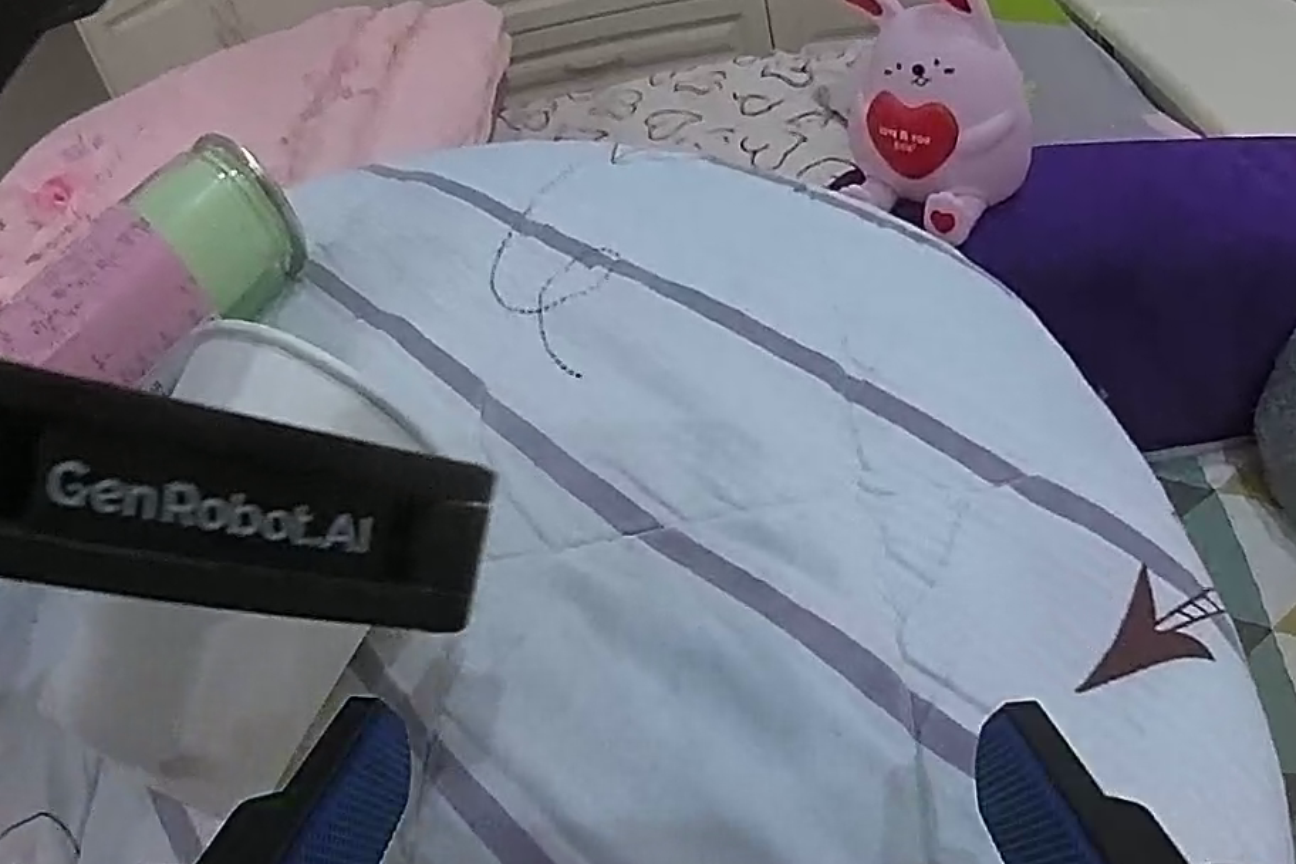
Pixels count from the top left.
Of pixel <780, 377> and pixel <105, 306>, pixel <780, 377> is lower.
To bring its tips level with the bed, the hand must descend 1.2 inches.
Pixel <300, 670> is 0.8 inches above the bed.
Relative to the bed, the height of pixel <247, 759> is 0.7 inches.
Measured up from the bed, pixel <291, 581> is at 3.4 inches.
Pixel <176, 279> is 1.5 inches above the bed.
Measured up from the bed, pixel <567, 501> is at 0.0 inches.
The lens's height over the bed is 5.9 inches.
